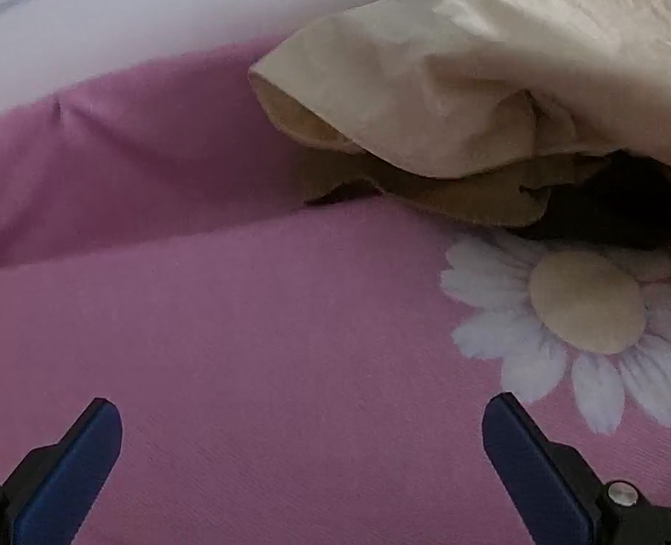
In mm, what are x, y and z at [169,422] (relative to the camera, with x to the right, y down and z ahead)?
(-61, 56, 150)

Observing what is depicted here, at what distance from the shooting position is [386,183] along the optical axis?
0.723 feet

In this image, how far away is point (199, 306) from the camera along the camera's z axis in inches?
7.35

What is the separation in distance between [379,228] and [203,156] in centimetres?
12.0

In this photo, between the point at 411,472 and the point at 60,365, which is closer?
the point at 411,472

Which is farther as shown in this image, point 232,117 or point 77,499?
point 232,117

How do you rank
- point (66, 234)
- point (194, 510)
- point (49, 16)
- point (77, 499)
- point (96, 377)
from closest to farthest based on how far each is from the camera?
1. point (77, 499)
2. point (194, 510)
3. point (96, 377)
4. point (49, 16)
5. point (66, 234)

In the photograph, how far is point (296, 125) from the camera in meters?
0.221

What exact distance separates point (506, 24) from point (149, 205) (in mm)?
229

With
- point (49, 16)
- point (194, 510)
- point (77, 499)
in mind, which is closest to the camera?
point (77, 499)

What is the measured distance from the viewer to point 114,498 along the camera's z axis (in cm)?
12.9

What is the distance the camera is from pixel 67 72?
0.218m

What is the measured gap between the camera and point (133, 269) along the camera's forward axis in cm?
20.2

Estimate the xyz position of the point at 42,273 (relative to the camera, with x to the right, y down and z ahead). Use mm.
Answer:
(-156, 0, 201)

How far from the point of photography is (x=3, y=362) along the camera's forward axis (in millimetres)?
165

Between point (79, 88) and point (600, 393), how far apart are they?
1.032 ft

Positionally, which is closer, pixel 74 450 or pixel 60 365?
pixel 74 450

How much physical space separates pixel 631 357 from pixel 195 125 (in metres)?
0.262

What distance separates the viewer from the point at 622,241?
0.204 m

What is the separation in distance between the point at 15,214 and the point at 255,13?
20.5 centimetres

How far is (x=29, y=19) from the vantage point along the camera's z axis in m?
0.186

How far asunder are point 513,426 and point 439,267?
0.112m

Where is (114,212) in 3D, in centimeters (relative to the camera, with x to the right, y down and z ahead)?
(-14.1, -3.9, 25.8)
